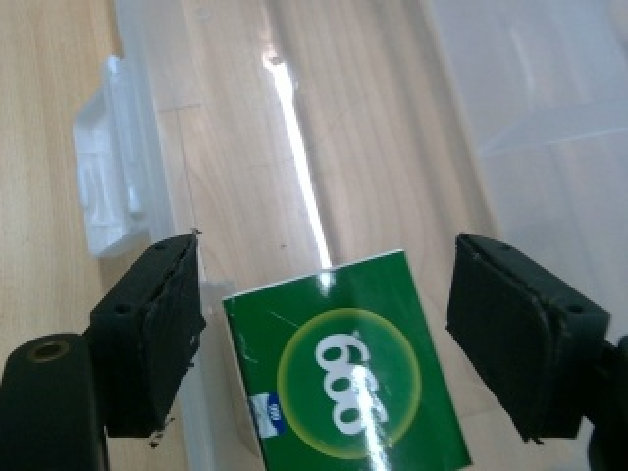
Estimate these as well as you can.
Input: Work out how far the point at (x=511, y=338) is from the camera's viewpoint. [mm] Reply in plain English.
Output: The distance between the lens and the point at (x=511, y=338) is 79 millimetres.
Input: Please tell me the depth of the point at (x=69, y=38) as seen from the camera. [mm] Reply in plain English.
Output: From the lens, the point at (x=69, y=38) is about 256 millimetres away.
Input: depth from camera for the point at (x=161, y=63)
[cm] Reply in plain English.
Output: From the lens, the point at (x=161, y=63) is about 26.1 centimetres away.
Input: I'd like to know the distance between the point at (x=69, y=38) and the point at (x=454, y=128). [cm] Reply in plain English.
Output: From the point at (x=69, y=38) to the point at (x=454, y=128) it is 25.0 centimetres.
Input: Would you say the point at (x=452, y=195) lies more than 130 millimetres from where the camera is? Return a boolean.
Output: true
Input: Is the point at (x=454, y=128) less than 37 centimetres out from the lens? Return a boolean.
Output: true
